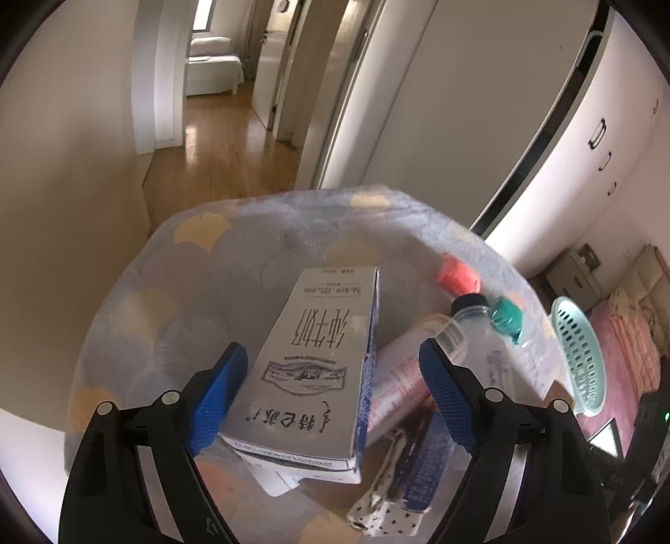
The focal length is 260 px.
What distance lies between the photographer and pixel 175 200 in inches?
52.16

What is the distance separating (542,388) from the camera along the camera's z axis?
22.7cm

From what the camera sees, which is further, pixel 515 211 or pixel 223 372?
pixel 515 211

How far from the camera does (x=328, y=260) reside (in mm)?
244

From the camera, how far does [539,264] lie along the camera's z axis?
4.891 ft

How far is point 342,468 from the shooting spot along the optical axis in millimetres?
66

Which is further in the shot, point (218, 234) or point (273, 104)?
point (273, 104)

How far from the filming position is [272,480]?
10.2 centimetres

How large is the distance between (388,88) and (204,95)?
3.145 metres

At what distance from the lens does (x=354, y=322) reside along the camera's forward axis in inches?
4.74

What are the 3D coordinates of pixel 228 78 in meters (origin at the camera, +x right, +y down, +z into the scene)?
(-1.407, -2.606, 2.425)

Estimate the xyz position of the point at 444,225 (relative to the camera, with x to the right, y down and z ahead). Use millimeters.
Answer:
(154, -72, 338)

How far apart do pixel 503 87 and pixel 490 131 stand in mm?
143

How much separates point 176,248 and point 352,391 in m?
0.200

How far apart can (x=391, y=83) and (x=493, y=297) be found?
87.9 cm

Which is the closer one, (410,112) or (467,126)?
(467,126)

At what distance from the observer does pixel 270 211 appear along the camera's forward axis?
0.255 metres
